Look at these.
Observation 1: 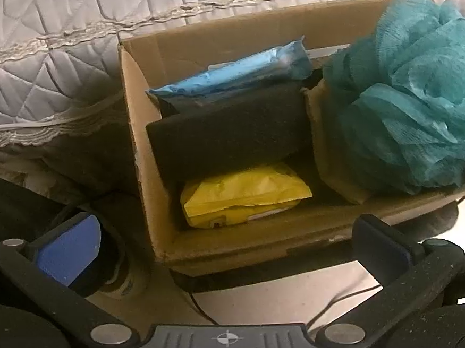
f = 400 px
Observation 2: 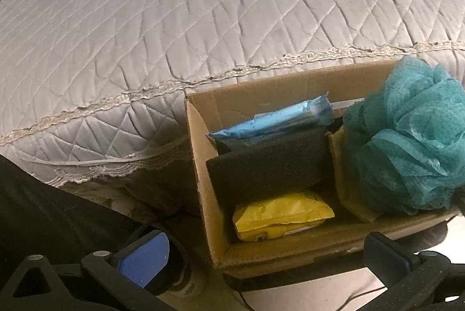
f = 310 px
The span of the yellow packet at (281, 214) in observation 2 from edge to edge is 1.3in.
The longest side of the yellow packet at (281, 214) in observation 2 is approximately 3.2in.
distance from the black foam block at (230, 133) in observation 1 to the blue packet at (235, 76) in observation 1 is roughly 1.9in
